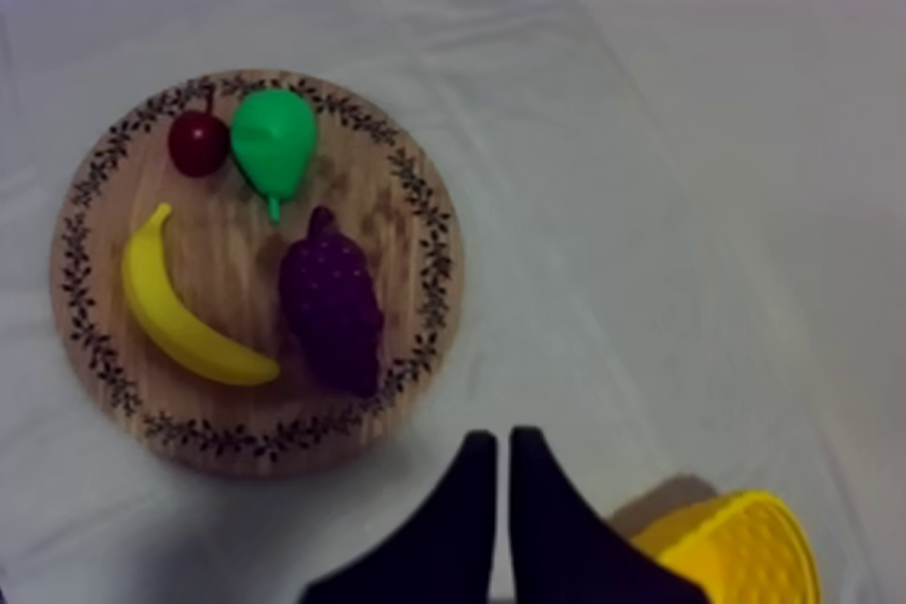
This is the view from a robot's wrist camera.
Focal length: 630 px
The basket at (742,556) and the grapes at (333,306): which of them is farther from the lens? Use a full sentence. In terms of distance to the camera, between the basket at (742,556) and the grapes at (333,306) the larger belongs to the basket.
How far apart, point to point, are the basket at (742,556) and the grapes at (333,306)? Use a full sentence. The basket at (742,556) and the grapes at (333,306) sit about 388 millimetres from each other.
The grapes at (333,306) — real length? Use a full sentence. Measured end to end, the grapes at (333,306) is approximately 110 millimetres.
